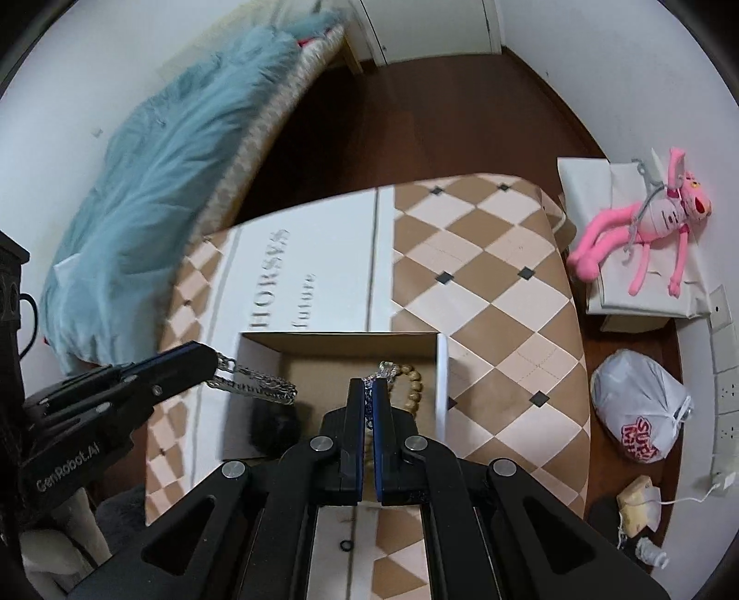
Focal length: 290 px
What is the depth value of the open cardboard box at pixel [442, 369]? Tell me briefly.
The distance from the camera to the open cardboard box at pixel [442, 369] is 0.171 m.

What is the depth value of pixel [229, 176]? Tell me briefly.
The distance from the camera to pixel [229, 176] is 0.532 m.

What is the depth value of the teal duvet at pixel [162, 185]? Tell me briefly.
The distance from the camera to the teal duvet at pixel [162, 185] is 0.389 m.

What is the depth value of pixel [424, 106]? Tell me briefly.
The distance from the camera to pixel [424, 106] is 1.087 m.

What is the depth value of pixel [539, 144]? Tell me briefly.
The distance from the camera to pixel [539, 144] is 0.818 m.

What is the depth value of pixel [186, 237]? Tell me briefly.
The distance from the camera to pixel [186, 237] is 0.451 m.

